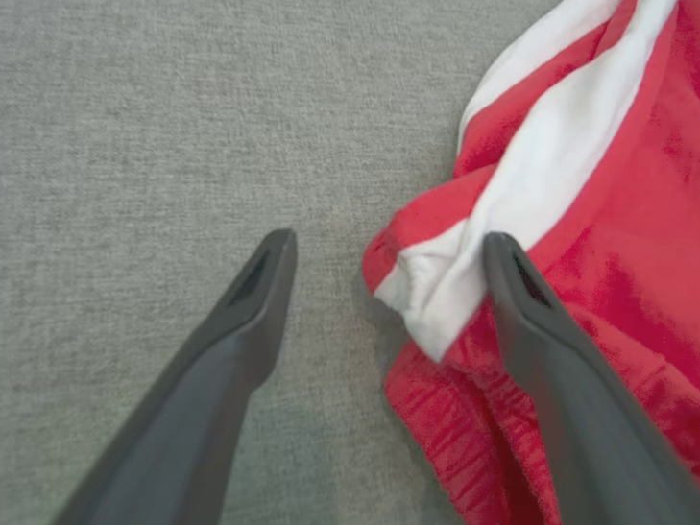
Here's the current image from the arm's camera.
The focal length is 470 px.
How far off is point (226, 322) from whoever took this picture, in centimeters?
Estimated at 8.0 centimeters.
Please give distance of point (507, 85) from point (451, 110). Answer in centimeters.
Best guess: 2.2 centimeters.
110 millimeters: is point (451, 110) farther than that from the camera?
Yes
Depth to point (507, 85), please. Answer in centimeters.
16.2 centimeters, roughly.
